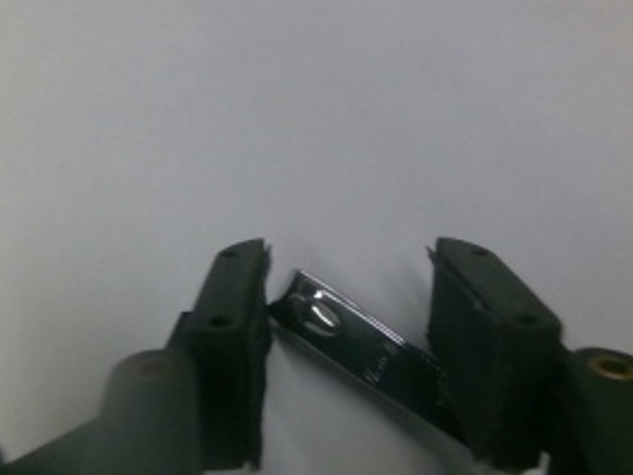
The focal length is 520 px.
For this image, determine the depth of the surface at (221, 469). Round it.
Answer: Around 7 cm.
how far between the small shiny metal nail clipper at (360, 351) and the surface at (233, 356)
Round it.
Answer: It's about 3 cm.
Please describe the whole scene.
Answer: Two dark gripper fingers reach in from the bottom of the view, on either side of a small, shiny nail clipper. The clipper lies diagonally on a plain, pale surface that fills the rest of the picture. Nothing else is on the surface.
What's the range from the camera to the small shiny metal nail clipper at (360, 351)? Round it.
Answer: Estimated at 9 cm.
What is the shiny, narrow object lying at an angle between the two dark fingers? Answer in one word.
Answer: Clipper
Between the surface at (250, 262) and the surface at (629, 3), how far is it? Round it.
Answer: Around 15 cm, point to point.
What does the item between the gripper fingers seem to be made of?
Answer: It seems to be made of shiny metal.
